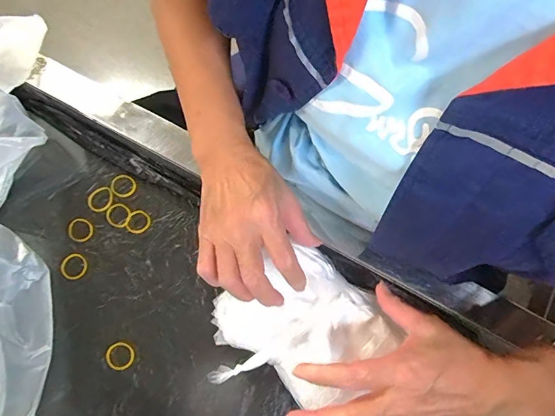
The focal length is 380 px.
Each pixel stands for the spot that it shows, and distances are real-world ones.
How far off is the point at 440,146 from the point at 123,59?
1.288 m

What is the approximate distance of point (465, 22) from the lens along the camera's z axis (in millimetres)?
167

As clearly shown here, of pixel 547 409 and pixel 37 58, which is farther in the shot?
pixel 37 58

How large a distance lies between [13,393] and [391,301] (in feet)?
1.165

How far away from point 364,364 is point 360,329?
62 mm

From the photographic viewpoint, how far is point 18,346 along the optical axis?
36.4 cm

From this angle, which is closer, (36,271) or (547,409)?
(547,409)

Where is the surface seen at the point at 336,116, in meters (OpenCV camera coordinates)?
(0.037, -0.059, 0.242)

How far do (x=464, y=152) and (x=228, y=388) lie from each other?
301 millimetres

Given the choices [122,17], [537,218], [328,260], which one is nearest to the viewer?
[537,218]

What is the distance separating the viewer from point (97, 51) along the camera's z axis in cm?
124.2

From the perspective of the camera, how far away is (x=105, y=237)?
0.409 meters

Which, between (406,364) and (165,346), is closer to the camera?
(406,364)

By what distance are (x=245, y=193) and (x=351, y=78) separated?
0.122 metres

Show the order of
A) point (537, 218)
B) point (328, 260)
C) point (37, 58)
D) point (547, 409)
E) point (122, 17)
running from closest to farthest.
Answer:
point (537, 218) → point (547, 409) → point (328, 260) → point (37, 58) → point (122, 17)

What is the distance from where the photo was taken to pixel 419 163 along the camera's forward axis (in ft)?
0.726

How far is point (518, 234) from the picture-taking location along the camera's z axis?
208 mm

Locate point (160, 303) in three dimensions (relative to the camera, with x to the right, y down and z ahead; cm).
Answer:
(-12.0, 9.8, 39.1)

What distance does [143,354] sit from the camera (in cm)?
37.3

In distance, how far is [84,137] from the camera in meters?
0.421

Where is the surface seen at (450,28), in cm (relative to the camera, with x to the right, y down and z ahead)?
(7.9, -8.2, 17.4)

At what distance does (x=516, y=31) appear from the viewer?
0.159 meters

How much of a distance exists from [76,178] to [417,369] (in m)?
0.392
